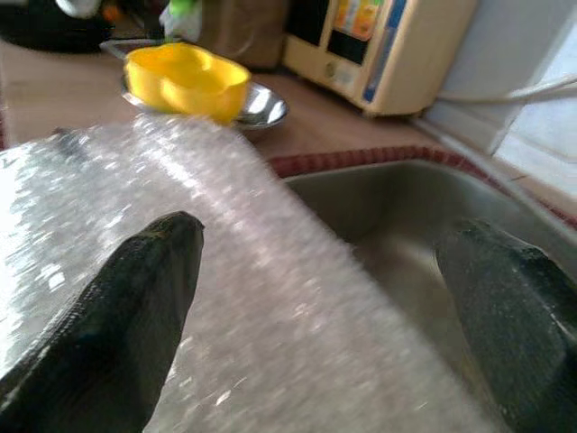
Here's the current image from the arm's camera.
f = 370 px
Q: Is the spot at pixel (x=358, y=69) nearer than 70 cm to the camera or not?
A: Yes
